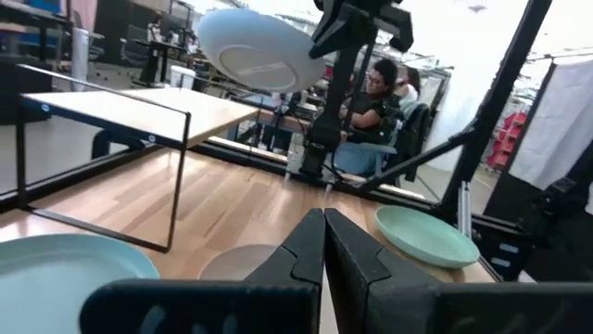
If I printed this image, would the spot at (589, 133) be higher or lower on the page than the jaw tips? higher
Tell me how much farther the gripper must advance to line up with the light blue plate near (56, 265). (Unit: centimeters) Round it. 16 cm
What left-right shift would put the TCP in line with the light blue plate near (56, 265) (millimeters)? 265 mm to the left
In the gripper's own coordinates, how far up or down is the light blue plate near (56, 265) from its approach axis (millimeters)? 147 mm down
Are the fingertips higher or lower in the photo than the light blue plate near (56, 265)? higher
